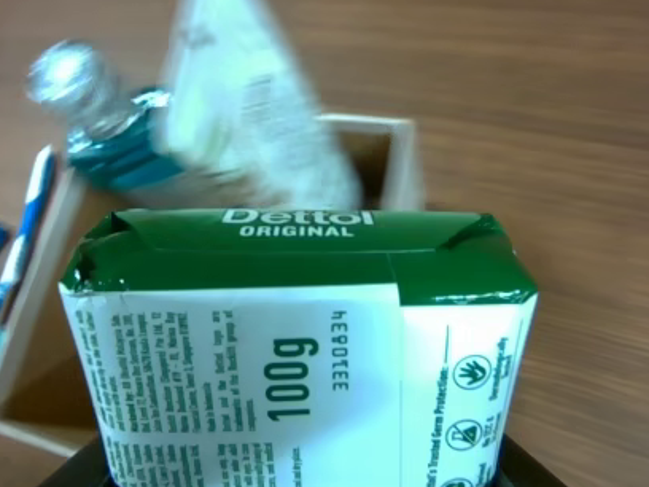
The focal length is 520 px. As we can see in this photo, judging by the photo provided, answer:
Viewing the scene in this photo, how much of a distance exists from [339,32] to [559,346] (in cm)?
27.1

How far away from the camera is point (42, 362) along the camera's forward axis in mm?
277

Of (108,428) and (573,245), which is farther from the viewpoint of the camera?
(573,245)

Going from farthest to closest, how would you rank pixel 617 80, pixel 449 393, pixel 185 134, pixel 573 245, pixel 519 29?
pixel 519 29 > pixel 617 80 > pixel 573 245 > pixel 185 134 > pixel 449 393

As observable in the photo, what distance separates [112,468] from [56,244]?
0.253 metres

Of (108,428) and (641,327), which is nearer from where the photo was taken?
(108,428)

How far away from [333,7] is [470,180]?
0.184 m

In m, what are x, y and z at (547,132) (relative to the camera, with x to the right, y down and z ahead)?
(0.143, -0.071, 0.331)

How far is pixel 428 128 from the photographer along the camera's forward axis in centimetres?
35.3

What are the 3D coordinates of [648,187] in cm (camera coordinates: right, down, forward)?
(19.2, -3.4, 30.6)

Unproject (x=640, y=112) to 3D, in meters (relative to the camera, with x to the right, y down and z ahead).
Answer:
(0.196, -0.082, 0.320)

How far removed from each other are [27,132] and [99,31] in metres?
0.113

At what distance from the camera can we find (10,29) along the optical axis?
19.50 inches

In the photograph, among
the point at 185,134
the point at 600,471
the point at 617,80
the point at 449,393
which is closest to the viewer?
the point at 449,393

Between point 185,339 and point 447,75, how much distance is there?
34.6 centimetres

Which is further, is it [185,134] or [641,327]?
[641,327]

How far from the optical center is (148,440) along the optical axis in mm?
63

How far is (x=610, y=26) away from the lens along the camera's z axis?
1.120 ft

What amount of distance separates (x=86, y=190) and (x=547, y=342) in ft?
0.915

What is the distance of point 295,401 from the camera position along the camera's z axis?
61 mm

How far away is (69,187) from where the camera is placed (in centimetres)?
28.9

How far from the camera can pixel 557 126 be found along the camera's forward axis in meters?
0.330

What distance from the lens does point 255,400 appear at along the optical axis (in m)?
0.060
